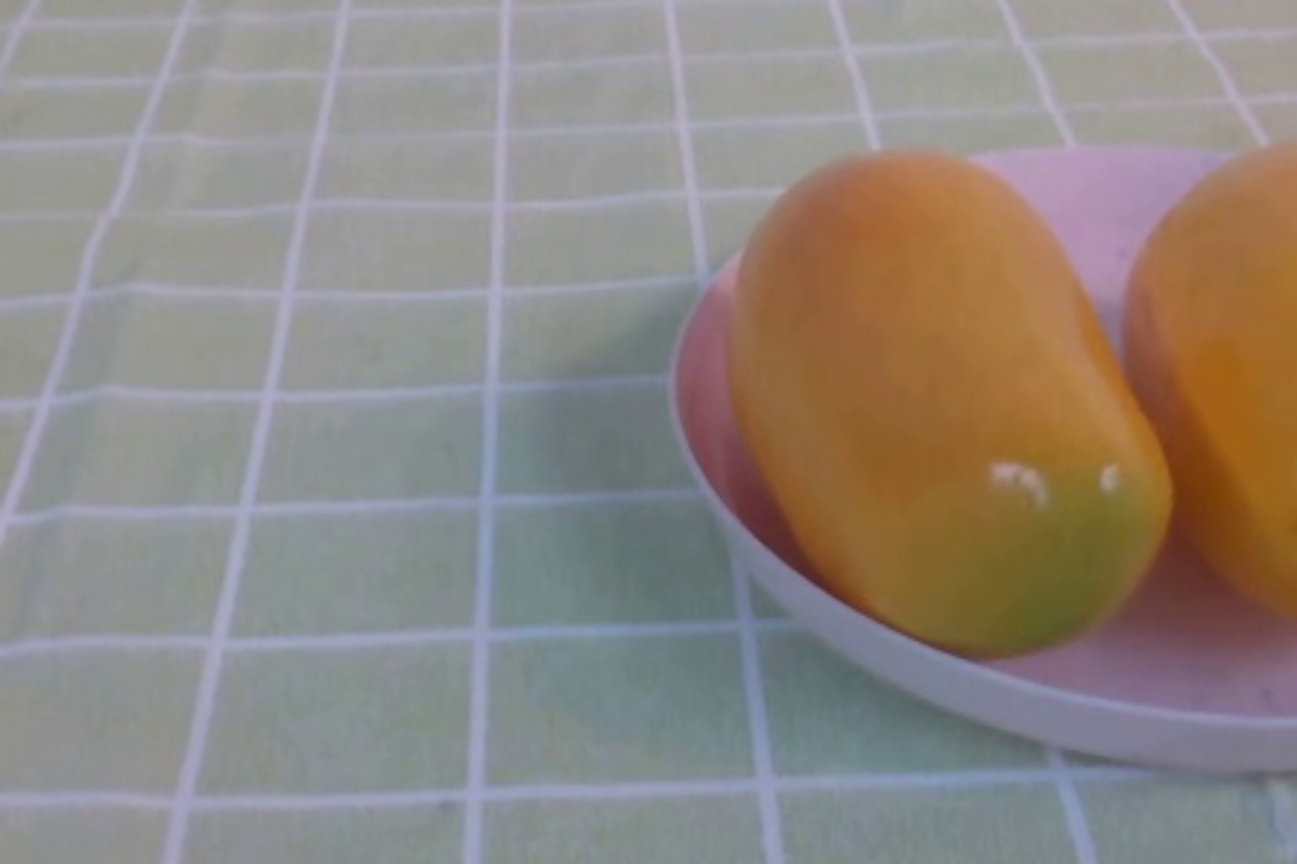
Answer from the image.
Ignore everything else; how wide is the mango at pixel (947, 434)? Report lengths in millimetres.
60
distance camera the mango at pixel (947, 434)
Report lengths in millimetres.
271
